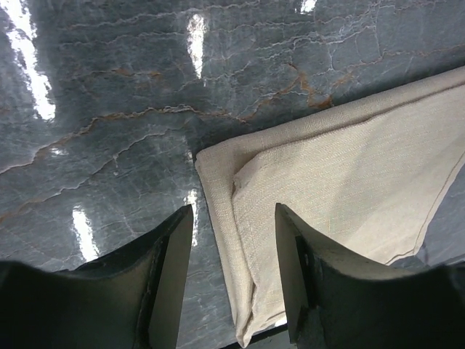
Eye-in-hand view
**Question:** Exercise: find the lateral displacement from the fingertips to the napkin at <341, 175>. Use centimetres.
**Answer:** 7.7 to the right

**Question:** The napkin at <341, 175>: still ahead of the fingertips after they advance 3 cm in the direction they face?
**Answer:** yes

